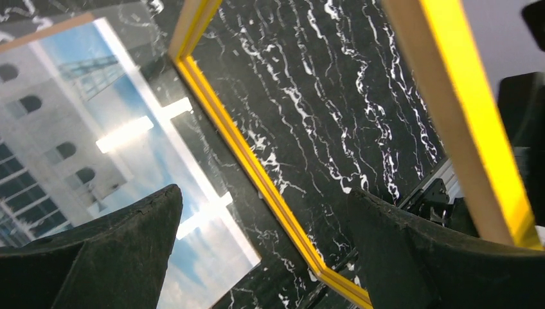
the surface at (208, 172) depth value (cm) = 40
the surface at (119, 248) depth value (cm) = 9
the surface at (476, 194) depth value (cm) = 15
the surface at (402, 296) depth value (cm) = 9
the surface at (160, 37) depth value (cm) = 37
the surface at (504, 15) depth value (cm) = 55
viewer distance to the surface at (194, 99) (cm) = 39
